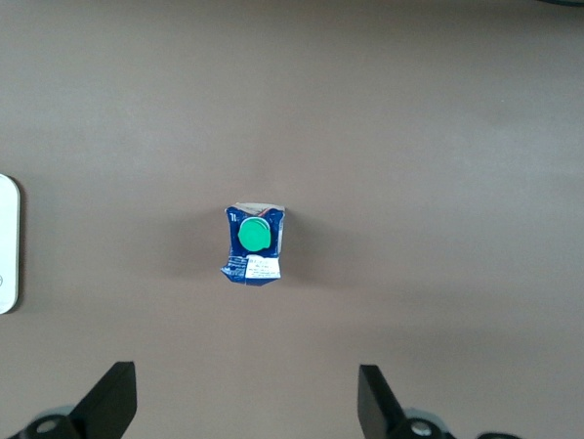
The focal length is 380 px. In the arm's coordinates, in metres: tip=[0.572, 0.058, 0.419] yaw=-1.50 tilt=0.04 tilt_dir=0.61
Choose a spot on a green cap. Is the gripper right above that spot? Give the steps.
Green cap: at (255, 232)
Where the gripper would land: (268, 277)
Offset right in the picture ~ -0.012 m
Offset up in the picture ~ 0.046 m
Picture right, in the arm's axes = (cos(yaw), sin(yaw)) = (cos(-1.50), sin(-1.50)) = (0.071, -0.997)
Picture up, in the arm's axes = (-sin(yaw), cos(yaw)) = (0.997, 0.071)
Move = offset right * picture right + offset up * picture up = -0.012 * (0.071, -0.997) + 0.046 * (0.997, 0.071) = (0.045, 0.015) m
Target = tip + move = (0.572, 0.058) + (0.045, 0.015) = (0.617, 0.073) m
Length of the move = sqrt(0.045**2 + 0.015**2) = 0.047 m
Lined up (within 0.02 m)? 0.047 >= 0.02, so no
